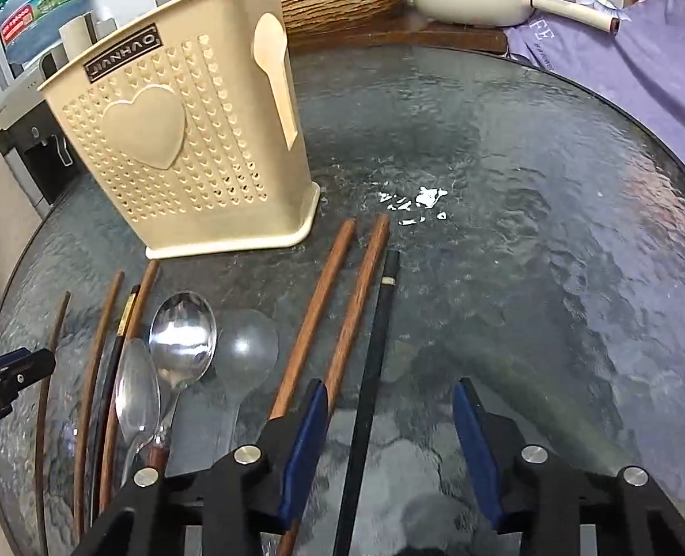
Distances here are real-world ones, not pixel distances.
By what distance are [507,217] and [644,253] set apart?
99mm

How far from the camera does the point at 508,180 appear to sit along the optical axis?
0.228m

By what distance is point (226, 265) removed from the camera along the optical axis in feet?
0.728

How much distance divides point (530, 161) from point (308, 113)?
23.3cm

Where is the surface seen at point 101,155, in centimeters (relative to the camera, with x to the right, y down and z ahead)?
(-15.0, -7.5, 17.0)

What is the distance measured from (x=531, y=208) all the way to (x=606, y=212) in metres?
0.060

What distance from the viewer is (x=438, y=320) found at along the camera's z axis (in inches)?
6.65

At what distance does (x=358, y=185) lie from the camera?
0.250 metres

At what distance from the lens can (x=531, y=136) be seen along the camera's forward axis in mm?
265

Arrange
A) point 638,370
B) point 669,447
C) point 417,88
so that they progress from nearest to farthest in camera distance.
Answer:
point 669,447, point 638,370, point 417,88

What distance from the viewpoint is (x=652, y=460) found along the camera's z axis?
9.7cm

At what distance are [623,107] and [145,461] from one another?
76.7 centimetres

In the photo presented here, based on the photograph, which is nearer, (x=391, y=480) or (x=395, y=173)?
(x=391, y=480)

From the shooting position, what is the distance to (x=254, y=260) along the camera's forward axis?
0.220m

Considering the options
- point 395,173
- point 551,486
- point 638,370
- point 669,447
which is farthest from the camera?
point 395,173

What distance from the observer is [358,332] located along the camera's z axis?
173 millimetres

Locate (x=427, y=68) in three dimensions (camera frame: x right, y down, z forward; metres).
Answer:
(0.105, -0.285, 0.409)

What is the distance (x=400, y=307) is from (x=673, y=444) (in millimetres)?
161

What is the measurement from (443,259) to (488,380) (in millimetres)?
75

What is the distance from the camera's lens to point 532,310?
0.528 ft

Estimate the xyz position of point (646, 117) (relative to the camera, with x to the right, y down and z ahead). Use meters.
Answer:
(0.508, -0.293, 0.395)

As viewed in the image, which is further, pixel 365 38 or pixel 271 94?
pixel 365 38
